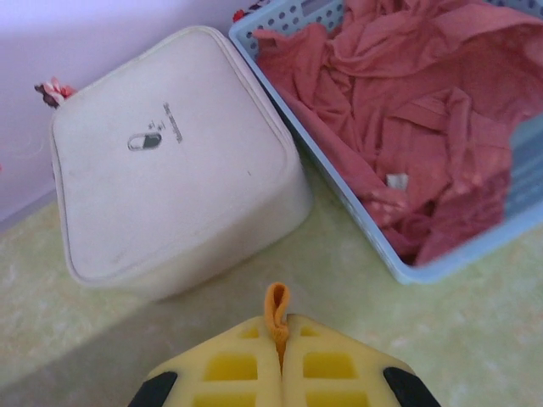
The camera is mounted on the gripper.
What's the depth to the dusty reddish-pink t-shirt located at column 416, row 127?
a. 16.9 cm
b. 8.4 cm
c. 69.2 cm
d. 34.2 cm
d
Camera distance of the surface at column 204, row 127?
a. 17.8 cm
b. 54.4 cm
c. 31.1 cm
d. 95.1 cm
c
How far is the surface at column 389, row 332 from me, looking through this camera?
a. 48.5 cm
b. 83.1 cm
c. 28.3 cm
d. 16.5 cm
c
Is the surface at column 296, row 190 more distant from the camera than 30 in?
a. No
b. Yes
a
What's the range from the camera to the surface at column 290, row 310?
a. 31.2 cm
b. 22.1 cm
a
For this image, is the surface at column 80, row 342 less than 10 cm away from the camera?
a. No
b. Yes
a
